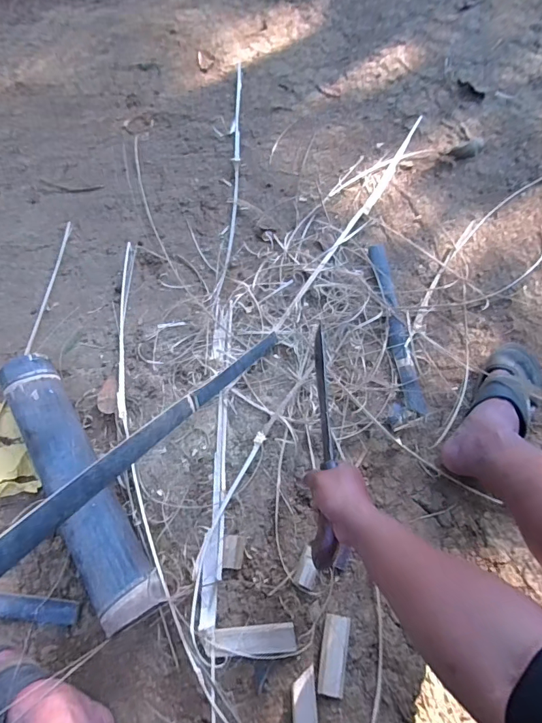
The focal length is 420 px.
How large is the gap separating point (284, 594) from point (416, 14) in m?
1.625

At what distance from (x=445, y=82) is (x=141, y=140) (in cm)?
85.1

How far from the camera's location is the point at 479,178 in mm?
1021

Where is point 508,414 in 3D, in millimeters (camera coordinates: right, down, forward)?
(380, 85, 670)

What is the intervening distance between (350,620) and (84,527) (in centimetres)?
42.7

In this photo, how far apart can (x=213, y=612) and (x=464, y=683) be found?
16.72 inches

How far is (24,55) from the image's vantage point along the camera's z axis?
1.287 m

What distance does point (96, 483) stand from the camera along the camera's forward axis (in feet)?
1.367

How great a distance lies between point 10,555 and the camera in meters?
0.336

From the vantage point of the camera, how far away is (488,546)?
0.674 meters

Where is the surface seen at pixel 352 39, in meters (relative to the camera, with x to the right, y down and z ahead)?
(0.243, -0.963, 1.254)

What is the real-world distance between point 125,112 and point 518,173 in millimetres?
1031

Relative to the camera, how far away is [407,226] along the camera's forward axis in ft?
3.160

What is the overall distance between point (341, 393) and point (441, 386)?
0.191 m

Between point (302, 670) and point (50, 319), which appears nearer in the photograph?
point (302, 670)

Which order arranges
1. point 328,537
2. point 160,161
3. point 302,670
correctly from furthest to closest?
point 160,161
point 302,670
point 328,537

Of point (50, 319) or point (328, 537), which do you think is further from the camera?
point (50, 319)

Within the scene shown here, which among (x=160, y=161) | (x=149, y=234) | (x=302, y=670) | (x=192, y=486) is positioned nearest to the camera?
(x=302, y=670)

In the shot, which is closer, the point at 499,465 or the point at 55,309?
the point at 499,465

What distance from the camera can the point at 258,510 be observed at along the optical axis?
0.714m

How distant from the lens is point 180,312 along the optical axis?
0.872m

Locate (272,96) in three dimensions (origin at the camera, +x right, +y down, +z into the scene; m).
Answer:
(0.004, -0.725, 1.148)

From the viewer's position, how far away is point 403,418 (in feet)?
2.465
